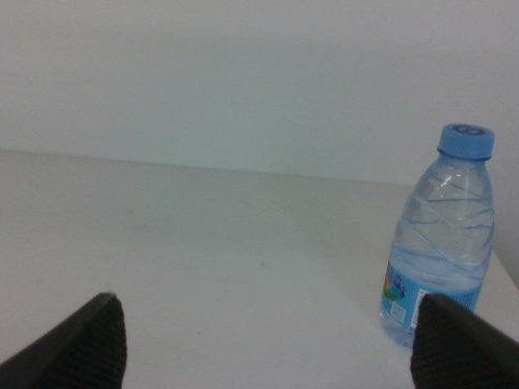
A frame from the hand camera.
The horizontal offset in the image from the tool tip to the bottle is 11.9 centimeters right.
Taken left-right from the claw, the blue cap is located 12.5 centimeters right.
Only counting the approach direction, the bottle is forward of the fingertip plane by 18.7 centimeters.
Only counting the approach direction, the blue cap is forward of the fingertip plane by 18.8 centimeters.
